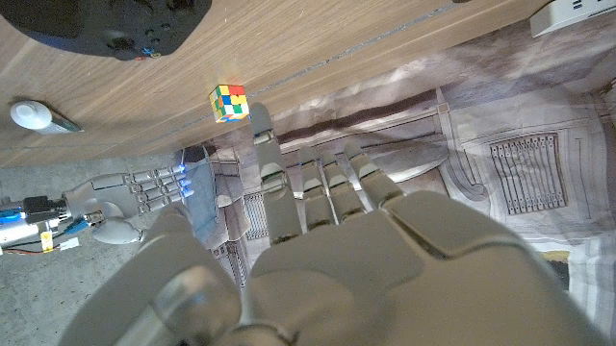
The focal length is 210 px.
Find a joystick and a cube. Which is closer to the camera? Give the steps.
Joystick: at (107, 23), depth ~ 15.5 cm
Cube: at (229, 102), depth ~ 43.8 cm
Compare the depths: 15.5 < 43.8
Answer: joystick
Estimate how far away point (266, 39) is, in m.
0.314
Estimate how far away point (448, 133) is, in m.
0.619
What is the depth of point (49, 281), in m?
0.630
